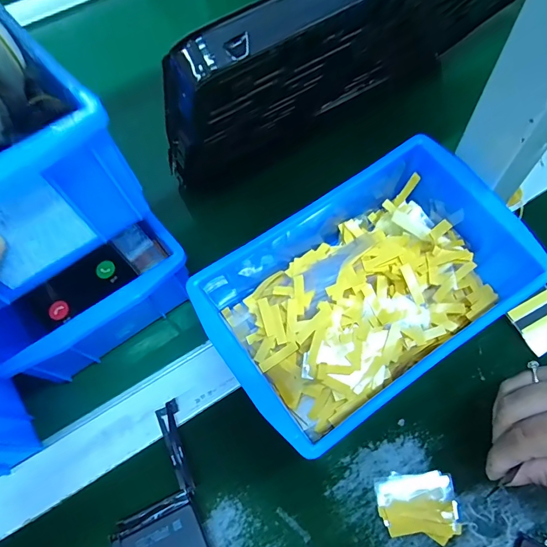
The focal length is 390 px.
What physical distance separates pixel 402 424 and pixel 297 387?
0.080 metres

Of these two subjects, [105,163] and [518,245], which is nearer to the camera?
[105,163]

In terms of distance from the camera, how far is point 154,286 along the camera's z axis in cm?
26.3

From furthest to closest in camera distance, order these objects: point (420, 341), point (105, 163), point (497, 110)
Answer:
1. point (420, 341)
2. point (497, 110)
3. point (105, 163)

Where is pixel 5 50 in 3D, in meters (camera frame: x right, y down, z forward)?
(-0.136, -0.111, 0.240)

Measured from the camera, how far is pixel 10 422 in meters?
0.265

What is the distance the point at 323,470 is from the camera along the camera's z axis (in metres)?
0.249

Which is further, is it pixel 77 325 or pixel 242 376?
pixel 77 325

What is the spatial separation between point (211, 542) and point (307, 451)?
10.4 cm

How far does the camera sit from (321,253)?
0.299m

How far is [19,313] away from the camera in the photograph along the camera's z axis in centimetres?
30.2

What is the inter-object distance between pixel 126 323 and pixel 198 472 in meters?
0.119

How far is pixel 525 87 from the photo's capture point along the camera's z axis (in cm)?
20.9

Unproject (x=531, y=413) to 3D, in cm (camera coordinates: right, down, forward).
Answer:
(13.9, 7.5, 18.9)

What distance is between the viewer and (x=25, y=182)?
0.194 m

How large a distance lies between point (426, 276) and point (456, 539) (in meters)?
0.175

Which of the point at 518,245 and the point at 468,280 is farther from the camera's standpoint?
the point at 468,280

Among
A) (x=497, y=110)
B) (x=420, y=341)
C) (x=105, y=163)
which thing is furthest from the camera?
(x=420, y=341)

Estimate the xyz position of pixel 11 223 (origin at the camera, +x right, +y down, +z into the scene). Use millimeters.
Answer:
(-119, -20, 202)

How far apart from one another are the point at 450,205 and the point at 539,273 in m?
0.078

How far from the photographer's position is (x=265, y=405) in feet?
0.705

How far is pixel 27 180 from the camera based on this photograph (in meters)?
0.194

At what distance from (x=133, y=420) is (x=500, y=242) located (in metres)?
0.282
